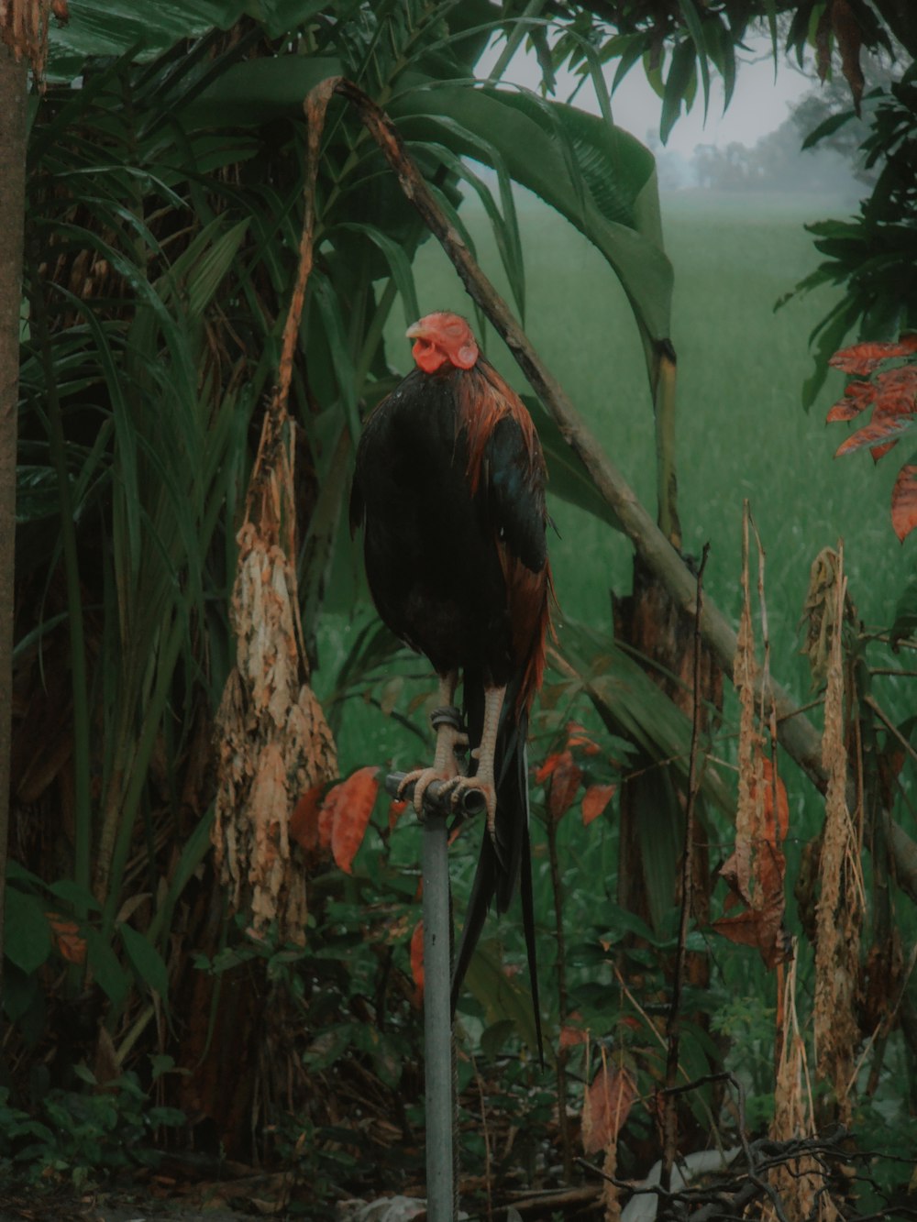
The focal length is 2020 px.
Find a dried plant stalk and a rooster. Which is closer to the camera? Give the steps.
Dried plant stalk: pixel (274, 656), depth ≈ 203.4 cm
Rooster: pixel (466, 582), depth ≈ 181.3 cm
Compare the depths: 181.3 < 203.4
Closer: rooster
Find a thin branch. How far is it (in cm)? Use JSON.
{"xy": [685, 901], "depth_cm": 186.6}
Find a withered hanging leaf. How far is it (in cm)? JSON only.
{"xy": [838, 894], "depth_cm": 197.5}
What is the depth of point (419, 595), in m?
1.845
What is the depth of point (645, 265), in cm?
264.7
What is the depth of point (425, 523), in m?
1.795
